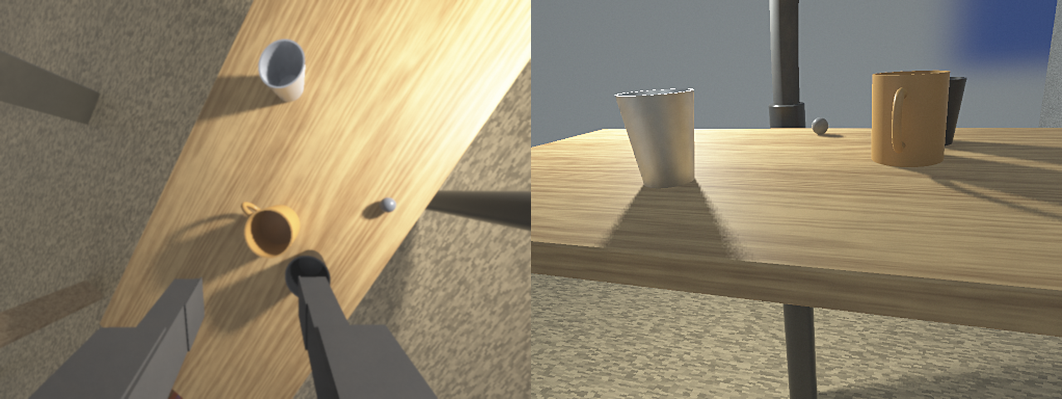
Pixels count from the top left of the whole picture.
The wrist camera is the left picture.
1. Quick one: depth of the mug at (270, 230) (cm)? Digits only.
51.1
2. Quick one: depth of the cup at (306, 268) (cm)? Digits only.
49.5
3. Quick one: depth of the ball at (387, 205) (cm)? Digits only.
42.8
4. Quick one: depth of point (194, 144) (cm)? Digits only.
55.5
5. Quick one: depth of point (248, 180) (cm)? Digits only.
52.4
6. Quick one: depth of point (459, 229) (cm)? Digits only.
122.9
